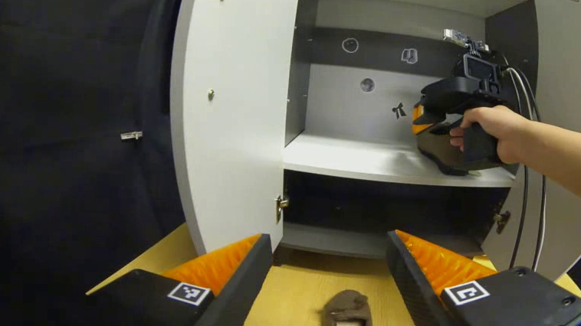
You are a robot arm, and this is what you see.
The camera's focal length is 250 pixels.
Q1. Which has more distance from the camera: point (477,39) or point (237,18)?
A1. point (477,39)

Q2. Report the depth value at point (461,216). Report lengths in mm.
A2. 532

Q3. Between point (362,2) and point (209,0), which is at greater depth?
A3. point (362,2)

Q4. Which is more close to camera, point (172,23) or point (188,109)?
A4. point (188,109)

